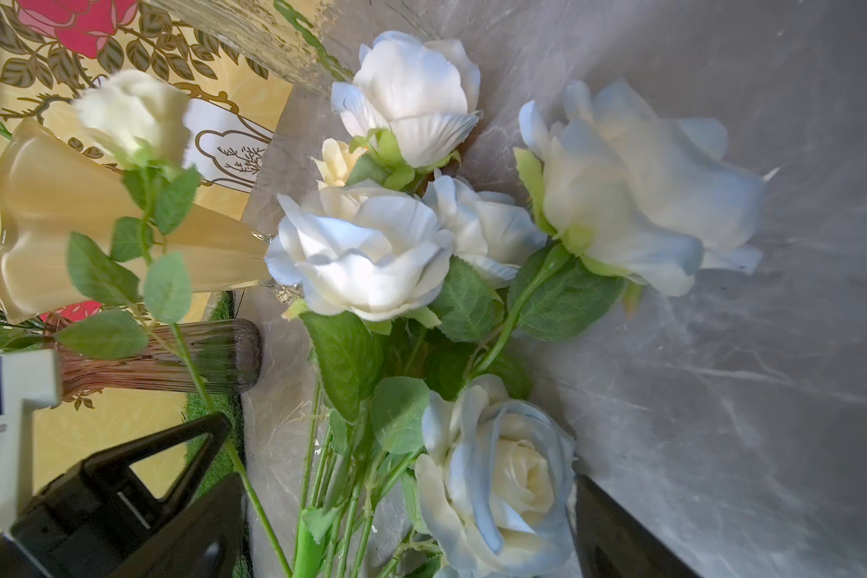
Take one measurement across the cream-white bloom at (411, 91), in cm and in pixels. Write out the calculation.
Actual size ≈ 6.7 cm
Opposite edges: (361, 65), (475, 124)
Apparent size = √((475 − 361)² + (124 − 65)²) = 128 px
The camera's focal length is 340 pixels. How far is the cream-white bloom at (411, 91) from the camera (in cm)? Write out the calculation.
Distance from the camera = focal length × actual size / apparent size = 340 × 6.7 / 128 = 17.8 cm
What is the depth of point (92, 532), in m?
0.177
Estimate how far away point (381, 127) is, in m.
0.173
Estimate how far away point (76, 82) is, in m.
0.422
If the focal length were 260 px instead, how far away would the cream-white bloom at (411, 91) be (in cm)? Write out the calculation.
Distance from the camera = focal length × actual size / apparent size = 260 × 6.7 / 128 = 13.6 cm
